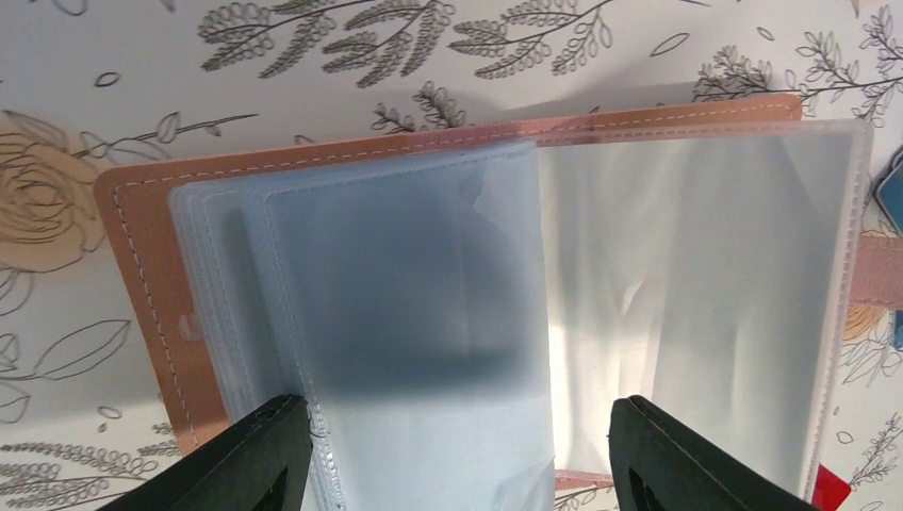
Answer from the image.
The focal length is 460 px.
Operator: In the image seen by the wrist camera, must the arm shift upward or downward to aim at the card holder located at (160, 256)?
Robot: Up.
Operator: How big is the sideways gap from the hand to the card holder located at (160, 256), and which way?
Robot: 6.0 centimeters left.
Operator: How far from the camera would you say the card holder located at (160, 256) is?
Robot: Around 9.1 centimeters.
